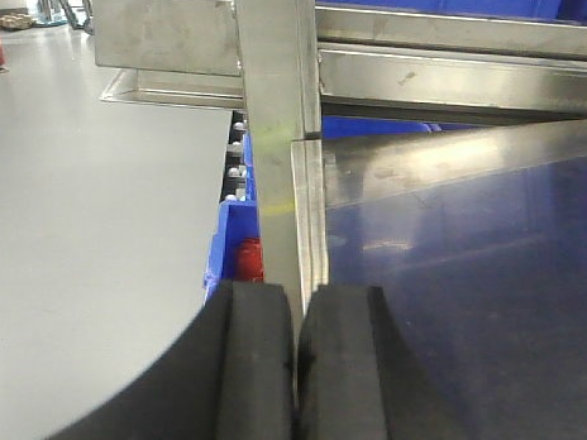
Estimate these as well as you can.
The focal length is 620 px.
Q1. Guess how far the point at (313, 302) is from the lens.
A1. ~4.3 inches

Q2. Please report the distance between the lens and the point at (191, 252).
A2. ~70.0 inches

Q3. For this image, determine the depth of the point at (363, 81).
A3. ~20.7 inches

